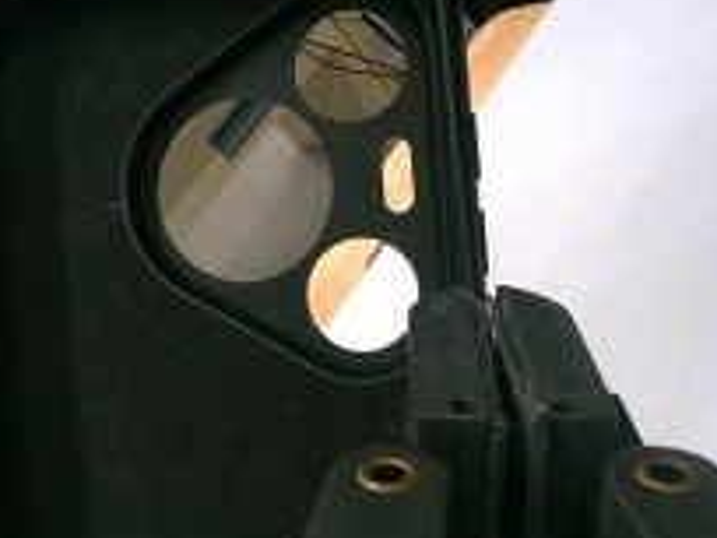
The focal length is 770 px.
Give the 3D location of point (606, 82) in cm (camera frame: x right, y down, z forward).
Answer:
(14.8, -11.1, 45.2)

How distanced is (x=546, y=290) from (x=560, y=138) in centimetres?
11.4

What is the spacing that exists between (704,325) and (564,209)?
0.120 metres

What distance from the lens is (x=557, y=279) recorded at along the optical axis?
0.376m

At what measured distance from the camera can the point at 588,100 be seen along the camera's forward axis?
451mm

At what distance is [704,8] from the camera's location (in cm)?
43.4

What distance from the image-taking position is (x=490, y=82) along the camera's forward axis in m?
0.577

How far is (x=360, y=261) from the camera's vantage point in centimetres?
53.3

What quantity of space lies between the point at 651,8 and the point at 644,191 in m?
0.158

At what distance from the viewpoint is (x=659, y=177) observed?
0.376 meters

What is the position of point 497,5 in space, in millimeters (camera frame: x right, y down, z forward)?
(268, -504, 1474)

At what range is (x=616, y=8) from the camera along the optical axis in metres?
0.494

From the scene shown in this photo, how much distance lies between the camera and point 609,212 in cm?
38.2
